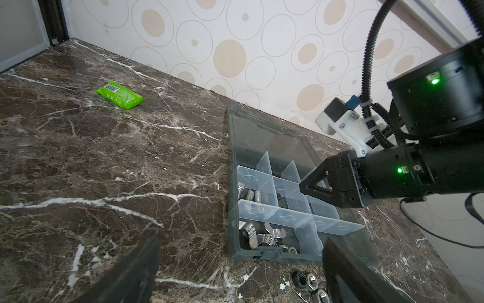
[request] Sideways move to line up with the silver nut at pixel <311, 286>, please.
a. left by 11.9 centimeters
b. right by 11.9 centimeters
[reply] b.
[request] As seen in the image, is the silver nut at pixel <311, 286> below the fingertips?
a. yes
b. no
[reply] a.
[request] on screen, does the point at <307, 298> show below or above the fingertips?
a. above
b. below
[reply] b.
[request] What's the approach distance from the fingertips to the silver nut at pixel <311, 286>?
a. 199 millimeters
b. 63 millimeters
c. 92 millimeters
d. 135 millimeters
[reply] c.
